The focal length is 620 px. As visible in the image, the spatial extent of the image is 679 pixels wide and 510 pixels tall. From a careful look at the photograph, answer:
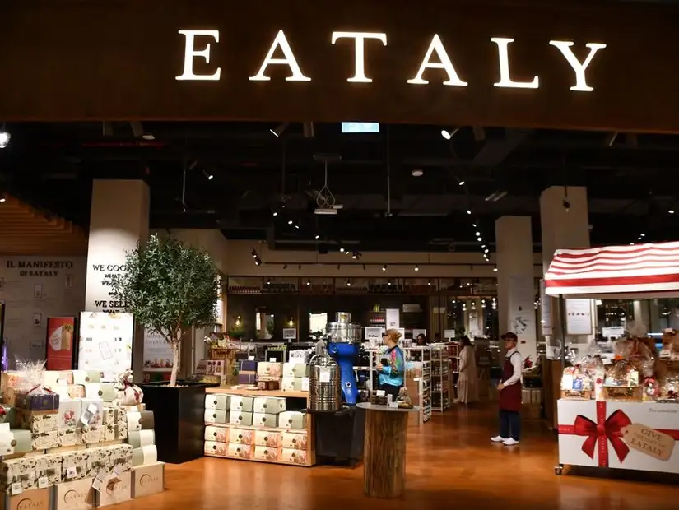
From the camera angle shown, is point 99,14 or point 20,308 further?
point 20,308

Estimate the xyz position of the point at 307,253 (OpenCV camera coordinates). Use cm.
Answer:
(-90, -3, 1744)

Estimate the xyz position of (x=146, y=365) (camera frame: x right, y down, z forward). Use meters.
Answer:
(-3.50, 2.01, 11.33)

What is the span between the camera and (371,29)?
3.00 metres

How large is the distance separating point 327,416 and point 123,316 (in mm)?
3196

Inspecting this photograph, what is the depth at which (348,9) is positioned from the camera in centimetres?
302

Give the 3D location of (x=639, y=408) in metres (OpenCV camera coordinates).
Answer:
(3.01, 1.54, 6.27)

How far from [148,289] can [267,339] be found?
414 inches

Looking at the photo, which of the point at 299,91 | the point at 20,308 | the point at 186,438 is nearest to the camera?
the point at 299,91

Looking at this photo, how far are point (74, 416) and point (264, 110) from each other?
3.62 metres

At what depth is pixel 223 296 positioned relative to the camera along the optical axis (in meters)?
17.0

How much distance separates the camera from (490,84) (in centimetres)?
296

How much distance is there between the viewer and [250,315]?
57.9 feet

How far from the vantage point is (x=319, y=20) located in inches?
118

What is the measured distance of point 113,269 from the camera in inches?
358

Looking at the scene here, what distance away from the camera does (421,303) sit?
1811cm

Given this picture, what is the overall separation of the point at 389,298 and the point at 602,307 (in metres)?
5.74

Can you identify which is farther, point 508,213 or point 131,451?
point 508,213

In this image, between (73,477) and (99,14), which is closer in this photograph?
(99,14)

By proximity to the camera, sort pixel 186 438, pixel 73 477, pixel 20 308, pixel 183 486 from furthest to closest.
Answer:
pixel 20 308 > pixel 186 438 > pixel 183 486 > pixel 73 477

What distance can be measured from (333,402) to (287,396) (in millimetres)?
705

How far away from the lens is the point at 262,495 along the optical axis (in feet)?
18.6

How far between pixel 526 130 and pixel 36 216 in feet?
22.1
